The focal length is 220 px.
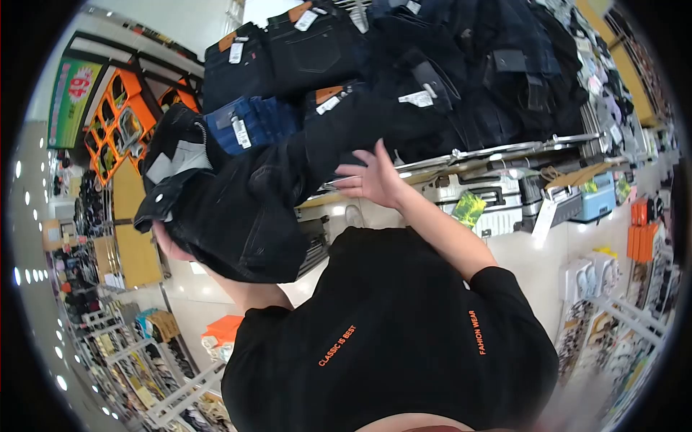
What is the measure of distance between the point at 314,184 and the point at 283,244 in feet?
0.311

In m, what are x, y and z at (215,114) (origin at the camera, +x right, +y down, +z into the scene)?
(-0.413, -0.309, 0.530)

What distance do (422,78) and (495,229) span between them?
0.617m

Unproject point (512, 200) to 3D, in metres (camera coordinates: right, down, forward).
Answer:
(0.652, -0.063, 0.725)

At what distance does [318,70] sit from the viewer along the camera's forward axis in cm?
57.0

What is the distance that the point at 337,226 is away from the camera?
4.891ft

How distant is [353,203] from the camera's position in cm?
147.4

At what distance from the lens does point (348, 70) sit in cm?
57.1

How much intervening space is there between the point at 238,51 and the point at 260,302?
0.770 m

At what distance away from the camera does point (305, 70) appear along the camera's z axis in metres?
0.570

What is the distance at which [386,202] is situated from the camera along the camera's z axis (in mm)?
456

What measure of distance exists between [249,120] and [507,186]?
93.4 centimetres

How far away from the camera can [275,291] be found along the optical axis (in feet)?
1.247

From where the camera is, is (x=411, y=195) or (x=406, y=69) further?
(x=406, y=69)

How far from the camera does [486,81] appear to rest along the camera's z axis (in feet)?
1.363

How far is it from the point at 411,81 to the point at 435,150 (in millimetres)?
207

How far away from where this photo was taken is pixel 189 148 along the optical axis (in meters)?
0.236

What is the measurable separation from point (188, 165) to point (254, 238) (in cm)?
14.0

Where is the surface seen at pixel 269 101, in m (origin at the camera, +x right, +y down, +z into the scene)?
(-0.250, -0.350, 0.582)
